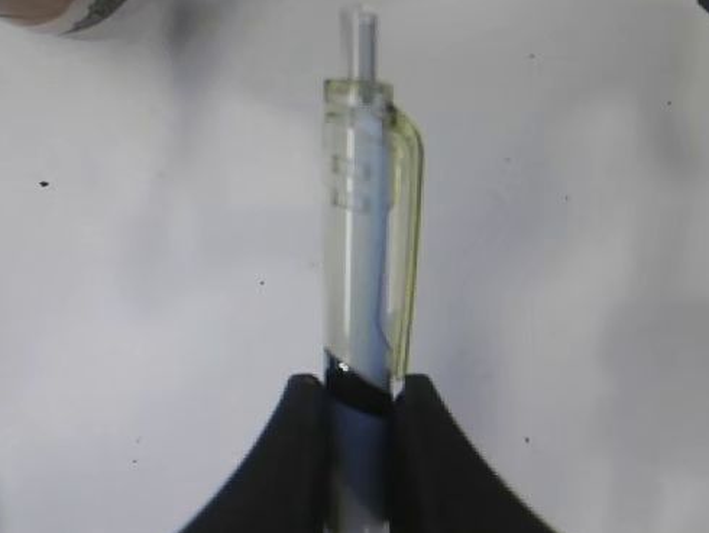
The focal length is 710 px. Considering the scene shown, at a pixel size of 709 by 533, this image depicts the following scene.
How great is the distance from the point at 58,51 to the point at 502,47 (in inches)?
5.54

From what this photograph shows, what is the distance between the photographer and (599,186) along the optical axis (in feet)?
0.73

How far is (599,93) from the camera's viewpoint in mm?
220

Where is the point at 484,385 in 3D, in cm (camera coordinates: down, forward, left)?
(3.9, 23.1, -4.2)

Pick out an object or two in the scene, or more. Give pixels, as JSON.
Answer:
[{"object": "yellow-green clip", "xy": [413, 202]}]

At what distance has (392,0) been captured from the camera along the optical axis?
0.22 metres

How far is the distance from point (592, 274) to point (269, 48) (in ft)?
0.41

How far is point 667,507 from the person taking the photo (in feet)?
0.76

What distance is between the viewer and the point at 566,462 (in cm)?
23.2

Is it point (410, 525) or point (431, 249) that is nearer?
point (410, 525)

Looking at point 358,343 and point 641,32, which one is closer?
point 358,343

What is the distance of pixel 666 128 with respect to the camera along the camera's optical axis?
8.65 inches

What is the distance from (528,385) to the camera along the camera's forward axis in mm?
230

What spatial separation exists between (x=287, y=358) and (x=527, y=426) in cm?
8.1

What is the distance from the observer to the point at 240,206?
0.750 ft

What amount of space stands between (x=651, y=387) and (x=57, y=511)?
0.20m

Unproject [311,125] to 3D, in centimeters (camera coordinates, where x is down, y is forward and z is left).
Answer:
(-4.5, 22.5, 1.4)

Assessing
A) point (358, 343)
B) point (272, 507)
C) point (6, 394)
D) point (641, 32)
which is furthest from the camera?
point (6, 394)
